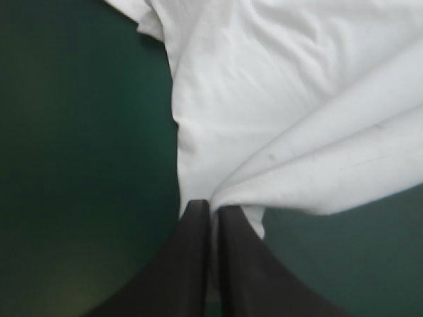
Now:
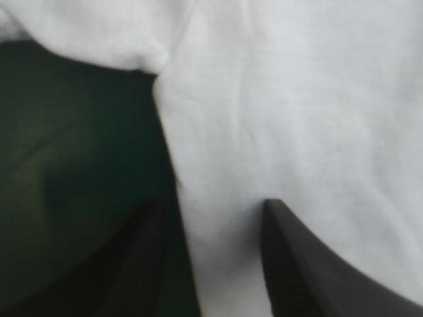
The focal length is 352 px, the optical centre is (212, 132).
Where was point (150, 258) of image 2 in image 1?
on the gripper
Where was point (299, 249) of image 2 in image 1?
on the gripper
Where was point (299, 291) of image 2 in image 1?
on the gripper
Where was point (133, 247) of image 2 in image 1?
on the gripper
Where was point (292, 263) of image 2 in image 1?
on the gripper
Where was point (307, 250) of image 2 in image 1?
on the gripper
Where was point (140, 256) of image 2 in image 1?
on the gripper
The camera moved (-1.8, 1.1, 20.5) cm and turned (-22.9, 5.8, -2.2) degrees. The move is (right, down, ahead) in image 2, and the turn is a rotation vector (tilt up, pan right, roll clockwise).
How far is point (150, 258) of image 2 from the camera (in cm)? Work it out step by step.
In image 1: it moves with the camera, so can't triangulate
Estimated depth ≈ 9.5 cm
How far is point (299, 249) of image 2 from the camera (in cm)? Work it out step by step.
In image 1: it moves with the camera, so can't triangulate
Estimated depth ≈ 8.5 cm
